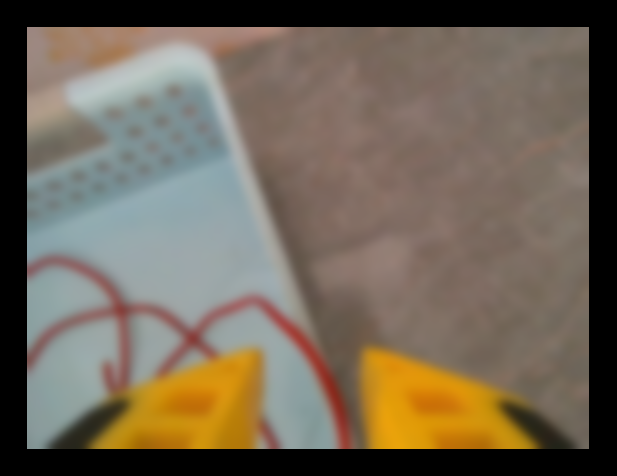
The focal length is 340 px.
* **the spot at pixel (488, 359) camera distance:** 187 millimeters
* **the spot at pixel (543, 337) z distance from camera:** 187 millimeters
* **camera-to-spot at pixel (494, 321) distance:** 191 millimeters
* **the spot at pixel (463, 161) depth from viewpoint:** 210 millimeters
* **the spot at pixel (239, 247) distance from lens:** 208 millimeters
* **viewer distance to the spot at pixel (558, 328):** 187 millimeters
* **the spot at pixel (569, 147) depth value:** 207 millimeters
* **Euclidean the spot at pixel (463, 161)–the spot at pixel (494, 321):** 96 millimeters
